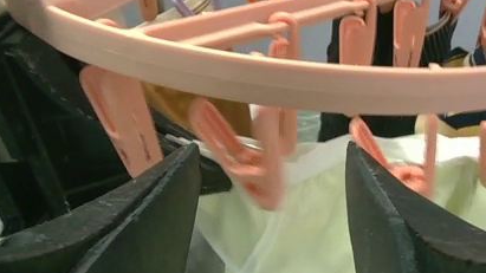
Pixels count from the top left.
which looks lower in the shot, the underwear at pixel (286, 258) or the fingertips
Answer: The underwear at pixel (286, 258) is lower in the shot.
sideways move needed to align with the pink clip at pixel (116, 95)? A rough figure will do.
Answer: The side-to-side move that centers the gripper on the pink clip at pixel (116, 95) is 6 cm left.
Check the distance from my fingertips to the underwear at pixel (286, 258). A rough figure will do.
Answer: From the end effector fingertips to the underwear at pixel (286, 258) it is 13 cm.
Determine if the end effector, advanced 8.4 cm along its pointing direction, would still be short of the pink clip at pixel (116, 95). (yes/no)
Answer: No.
